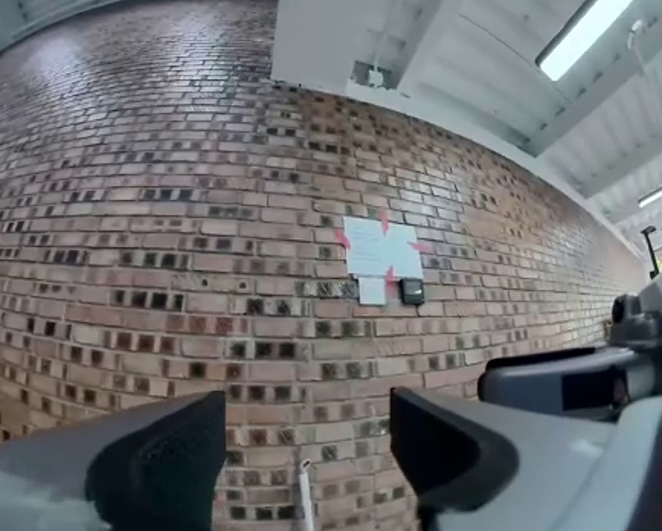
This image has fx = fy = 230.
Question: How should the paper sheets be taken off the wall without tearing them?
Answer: Peel the tape away slowly at the edges before lifting the sheets off.

Question: How far does the brick wall @ <118, 261> lie from the point of view of this shot? Measure in millimeters. Answer in JSON.
Answer: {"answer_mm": 530}

Question: How far from the brick wall @ <118, 261> is point <93, 316>? Measure in millimeters. Answer in JSON.
Answer: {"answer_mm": 182}

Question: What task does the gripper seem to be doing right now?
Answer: No clear task; it's empty, facing a wall

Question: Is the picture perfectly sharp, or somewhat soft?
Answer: Somewhat soft and blurry

